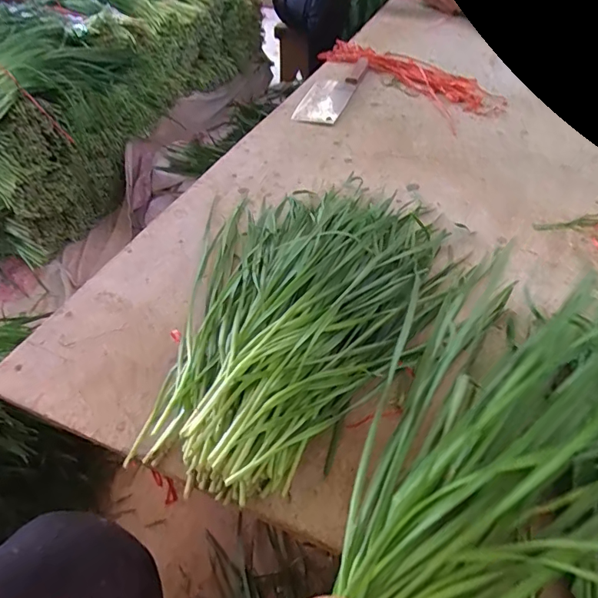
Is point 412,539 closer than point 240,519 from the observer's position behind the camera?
Yes

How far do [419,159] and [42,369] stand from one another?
2.029 feet

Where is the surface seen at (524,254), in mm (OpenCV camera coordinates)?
(288, -56, 604)

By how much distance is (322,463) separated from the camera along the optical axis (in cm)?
41.9

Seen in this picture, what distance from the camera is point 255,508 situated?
1.293 ft

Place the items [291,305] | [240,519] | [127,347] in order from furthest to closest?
[240,519], [127,347], [291,305]

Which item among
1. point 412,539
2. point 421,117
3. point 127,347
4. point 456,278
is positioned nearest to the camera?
point 412,539

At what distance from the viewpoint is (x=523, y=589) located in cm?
27.8

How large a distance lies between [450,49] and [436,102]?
0.263 meters

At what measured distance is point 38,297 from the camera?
3.672 feet

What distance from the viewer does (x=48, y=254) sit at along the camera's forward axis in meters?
1.191

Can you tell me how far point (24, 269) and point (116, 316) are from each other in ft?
2.703

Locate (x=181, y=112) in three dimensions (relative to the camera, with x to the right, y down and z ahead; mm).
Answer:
(-345, -549, 1393)

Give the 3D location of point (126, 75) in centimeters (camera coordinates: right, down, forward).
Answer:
(-42.7, -55.2, 117.1)

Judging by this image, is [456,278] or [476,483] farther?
[456,278]

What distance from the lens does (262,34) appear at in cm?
168.2

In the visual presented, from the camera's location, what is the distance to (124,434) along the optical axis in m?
0.446

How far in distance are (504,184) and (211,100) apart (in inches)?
41.22

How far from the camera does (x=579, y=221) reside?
64.8 centimetres

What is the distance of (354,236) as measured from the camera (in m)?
0.568

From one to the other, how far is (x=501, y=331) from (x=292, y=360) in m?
0.249

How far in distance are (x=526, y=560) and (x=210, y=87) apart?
4.822 ft

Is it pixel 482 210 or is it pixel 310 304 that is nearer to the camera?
pixel 310 304
